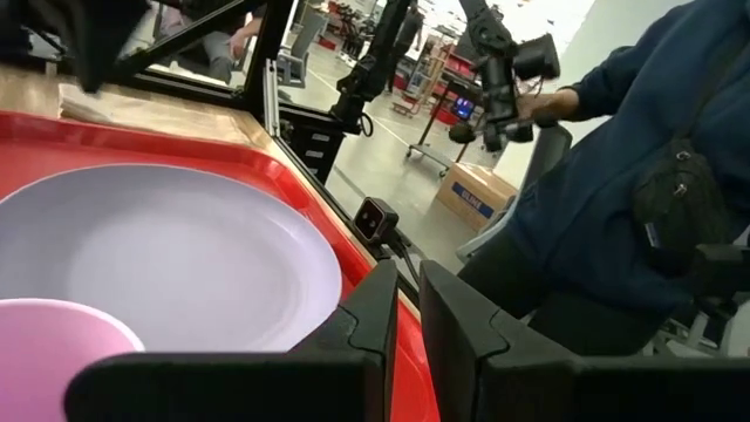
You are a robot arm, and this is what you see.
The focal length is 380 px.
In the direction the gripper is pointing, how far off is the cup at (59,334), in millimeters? 35 mm in the pointing direction.
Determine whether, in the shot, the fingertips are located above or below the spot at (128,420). The fingertips appear above the spot at (128,420) in the shot.
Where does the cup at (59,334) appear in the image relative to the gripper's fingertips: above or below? The cup at (59,334) appears below the gripper's fingertips in the image.
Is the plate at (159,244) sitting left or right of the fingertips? Easy: left.
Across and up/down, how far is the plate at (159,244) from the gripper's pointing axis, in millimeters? Move the gripper 206 mm left and 86 mm down.
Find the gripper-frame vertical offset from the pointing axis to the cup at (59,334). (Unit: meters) For the arm to point straight at the cup at (59,334), its up/down shift in the gripper's own frame is 0.047 m down.
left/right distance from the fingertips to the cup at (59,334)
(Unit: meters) 0.145 m left, approximately.
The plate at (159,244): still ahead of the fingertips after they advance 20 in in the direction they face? No.
